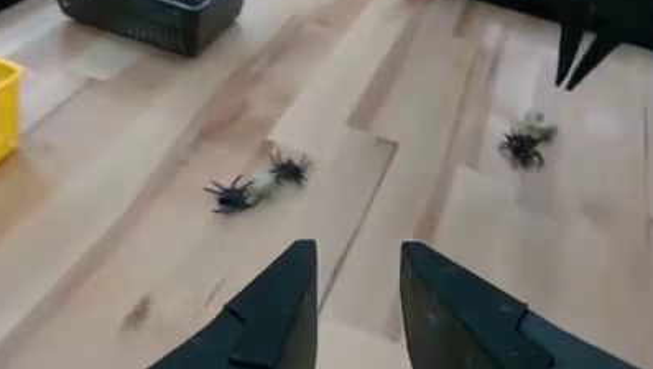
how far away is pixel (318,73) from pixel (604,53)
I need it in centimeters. I get 21.0 cm.
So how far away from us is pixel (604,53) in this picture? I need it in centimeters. About 34.5 cm.
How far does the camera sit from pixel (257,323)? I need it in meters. It's about 0.069 m away.
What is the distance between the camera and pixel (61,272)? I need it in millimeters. Roughly 278 mm.
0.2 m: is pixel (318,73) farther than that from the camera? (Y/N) Y
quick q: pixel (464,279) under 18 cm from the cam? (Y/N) Y
